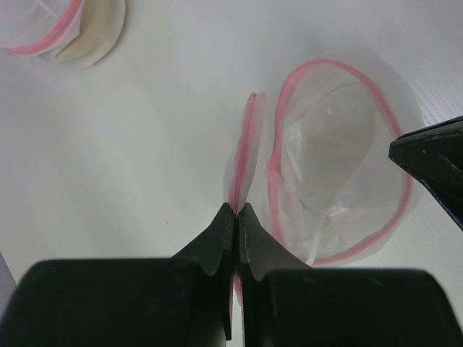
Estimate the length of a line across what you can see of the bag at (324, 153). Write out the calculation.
Real size ≈ 15.4 cm
Opposite edges: (274, 138), (411, 180)
Size in the image = √((411 - 274)² + (180 - 138)²) = 143 px
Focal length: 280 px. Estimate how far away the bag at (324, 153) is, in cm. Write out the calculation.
Distance = focal length × real size / size in the image = 280 × 15.4 / 143 = 30.2 cm
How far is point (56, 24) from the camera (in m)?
0.307
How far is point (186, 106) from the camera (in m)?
0.374
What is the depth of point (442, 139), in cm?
13.1
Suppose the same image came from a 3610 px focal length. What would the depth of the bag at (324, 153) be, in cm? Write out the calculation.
Distance = focal length × real size / size in the image = 3610 × 15.4 / 143 = 388.8 cm
